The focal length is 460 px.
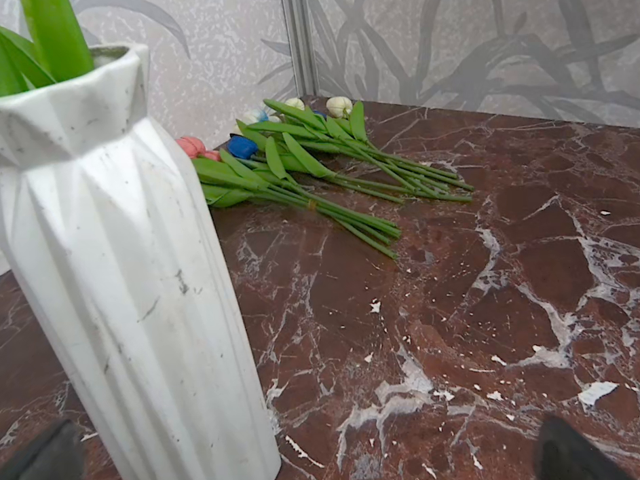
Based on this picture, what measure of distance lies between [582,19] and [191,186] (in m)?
0.621

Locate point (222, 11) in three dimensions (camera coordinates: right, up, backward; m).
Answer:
(-0.162, 0.355, -0.717)

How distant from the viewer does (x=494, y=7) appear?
0.642 m

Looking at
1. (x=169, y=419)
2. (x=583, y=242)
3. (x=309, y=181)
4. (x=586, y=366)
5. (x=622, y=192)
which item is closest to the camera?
(x=169, y=419)

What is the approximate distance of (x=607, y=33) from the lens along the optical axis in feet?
1.905

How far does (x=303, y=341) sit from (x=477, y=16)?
545mm

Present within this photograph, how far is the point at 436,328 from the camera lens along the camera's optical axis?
0.368 m

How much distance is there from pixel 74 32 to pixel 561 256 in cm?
40.2

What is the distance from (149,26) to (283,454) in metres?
0.570

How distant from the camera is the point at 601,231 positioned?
0.427 metres

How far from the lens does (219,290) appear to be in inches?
8.32

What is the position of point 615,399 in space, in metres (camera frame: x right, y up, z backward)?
(0.184, -0.090, -0.303)

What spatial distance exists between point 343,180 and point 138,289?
0.412 meters

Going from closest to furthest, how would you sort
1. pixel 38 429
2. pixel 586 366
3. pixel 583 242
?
pixel 586 366, pixel 38 429, pixel 583 242

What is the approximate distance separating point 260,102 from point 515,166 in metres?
0.476

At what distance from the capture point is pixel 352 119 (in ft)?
2.188

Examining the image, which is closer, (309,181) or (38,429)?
(38,429)

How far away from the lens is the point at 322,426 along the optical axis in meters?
0.318

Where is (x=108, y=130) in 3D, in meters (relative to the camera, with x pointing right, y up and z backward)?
(-0.074, 0.036, -0.155)

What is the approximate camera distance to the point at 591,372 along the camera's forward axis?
319 millimetres

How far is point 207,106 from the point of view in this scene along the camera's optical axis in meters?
0.741

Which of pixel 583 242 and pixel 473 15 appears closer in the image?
pixel 583 242

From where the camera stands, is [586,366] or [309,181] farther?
[309,181]
